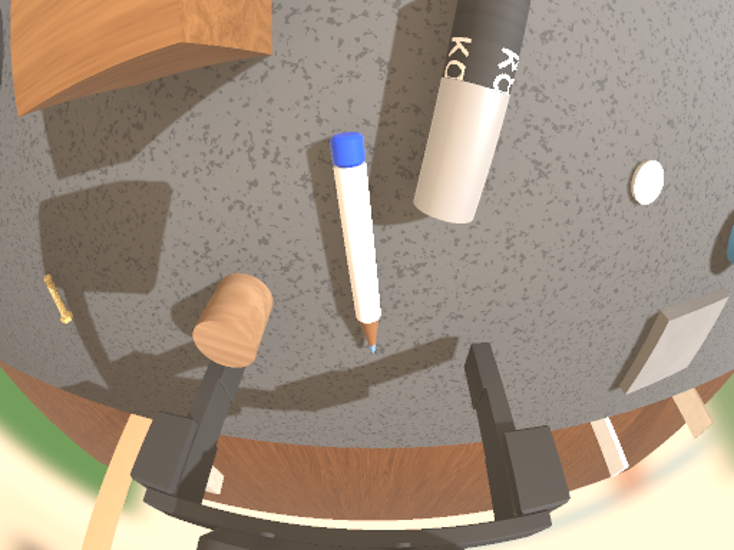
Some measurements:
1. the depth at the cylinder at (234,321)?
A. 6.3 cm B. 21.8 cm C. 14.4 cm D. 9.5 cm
D. 9.5 cm
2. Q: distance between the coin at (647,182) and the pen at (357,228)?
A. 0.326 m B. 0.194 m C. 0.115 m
C. 0.115 m
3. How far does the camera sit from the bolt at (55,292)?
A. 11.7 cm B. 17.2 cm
A. 11.7 cm
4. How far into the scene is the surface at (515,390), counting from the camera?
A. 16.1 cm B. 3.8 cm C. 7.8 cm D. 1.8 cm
A. 16.1 cm
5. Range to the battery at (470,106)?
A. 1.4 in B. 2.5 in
B. 2.5 in
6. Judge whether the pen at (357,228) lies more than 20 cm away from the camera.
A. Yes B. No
B. No
